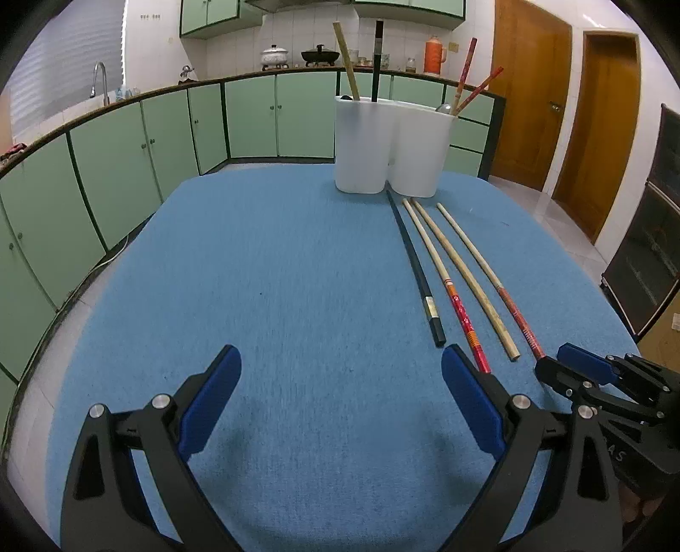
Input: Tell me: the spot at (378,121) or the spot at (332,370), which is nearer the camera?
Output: The spot at (332,370).
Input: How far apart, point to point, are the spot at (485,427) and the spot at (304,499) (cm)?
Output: 8.9 cm.
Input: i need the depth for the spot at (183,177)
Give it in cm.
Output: 140.2 cm.
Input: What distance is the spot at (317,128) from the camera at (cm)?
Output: 167.7 cm.
